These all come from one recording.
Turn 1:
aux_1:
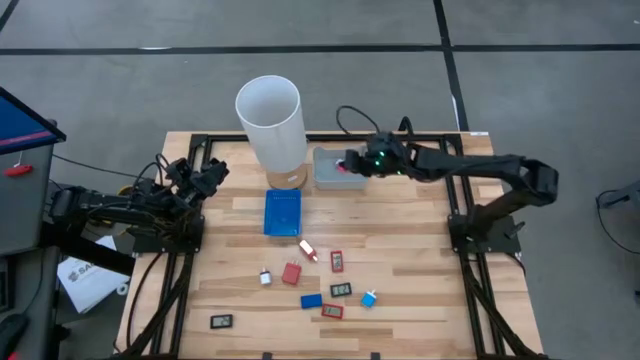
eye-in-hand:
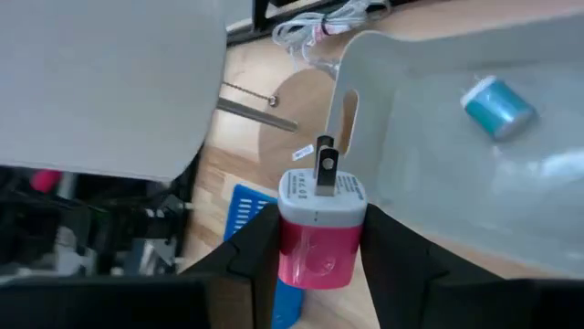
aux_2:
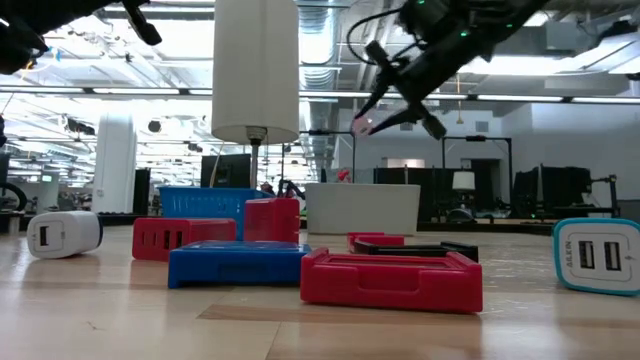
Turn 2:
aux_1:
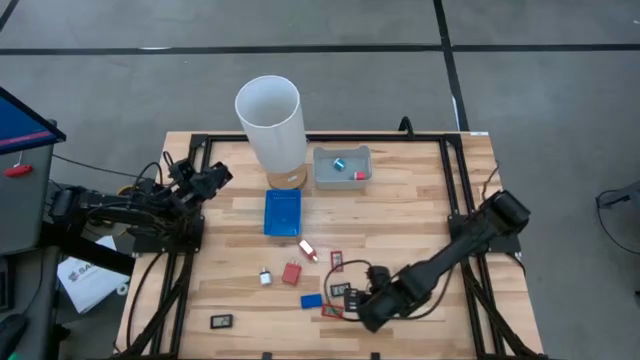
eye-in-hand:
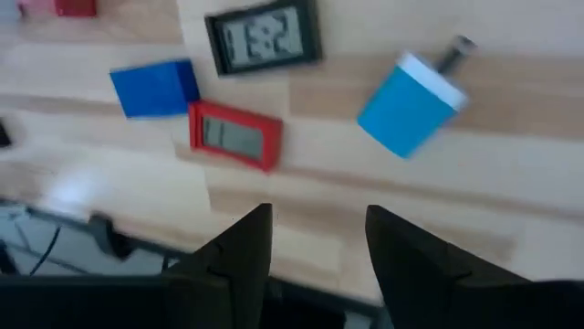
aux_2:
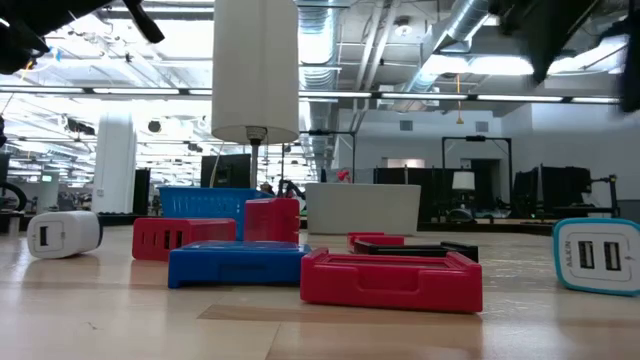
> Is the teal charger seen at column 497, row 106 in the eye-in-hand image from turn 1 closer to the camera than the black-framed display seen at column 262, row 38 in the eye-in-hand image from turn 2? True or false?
False.
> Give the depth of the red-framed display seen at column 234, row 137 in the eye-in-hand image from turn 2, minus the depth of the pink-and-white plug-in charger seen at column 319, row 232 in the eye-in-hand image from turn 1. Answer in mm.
102 mm.
